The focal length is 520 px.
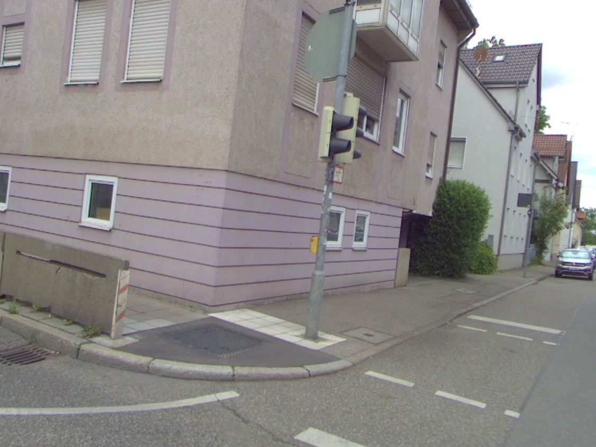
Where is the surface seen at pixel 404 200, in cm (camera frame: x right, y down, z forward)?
(262, -55, 1287)

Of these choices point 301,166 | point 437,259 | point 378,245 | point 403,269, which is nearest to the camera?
point 301,166

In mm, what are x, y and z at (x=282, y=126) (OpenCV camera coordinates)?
(-230, -1384, 7762)

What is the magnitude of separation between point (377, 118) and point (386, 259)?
3.22 m

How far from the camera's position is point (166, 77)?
24.4 ft

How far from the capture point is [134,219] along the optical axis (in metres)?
7.64

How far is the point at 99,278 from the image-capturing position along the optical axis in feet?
17.7

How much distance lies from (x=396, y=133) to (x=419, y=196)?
2523 mm

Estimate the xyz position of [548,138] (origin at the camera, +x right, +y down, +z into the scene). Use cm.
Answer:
(2215, -727, 4675)

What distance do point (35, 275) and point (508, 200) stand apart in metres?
23.4

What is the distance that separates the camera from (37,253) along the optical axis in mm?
5915

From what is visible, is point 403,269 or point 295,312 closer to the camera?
point 295,312

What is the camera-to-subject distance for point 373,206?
1117cm

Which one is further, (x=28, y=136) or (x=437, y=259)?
(x=437, y=259)

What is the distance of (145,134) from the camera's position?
7.53m

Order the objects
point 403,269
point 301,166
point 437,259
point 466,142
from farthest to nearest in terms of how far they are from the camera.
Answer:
1. point 466,142
2. point 437,259
3. point 403,269
4. point 301,166

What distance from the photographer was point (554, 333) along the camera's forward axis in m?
9.44

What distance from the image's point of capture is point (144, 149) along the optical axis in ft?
24.9

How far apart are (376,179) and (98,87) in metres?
5.78

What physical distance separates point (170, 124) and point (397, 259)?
7.47 meters

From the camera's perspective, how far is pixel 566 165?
5516 centimetres

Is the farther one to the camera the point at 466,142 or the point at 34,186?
the point at 466,142

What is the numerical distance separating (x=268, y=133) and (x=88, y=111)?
306 centimetres
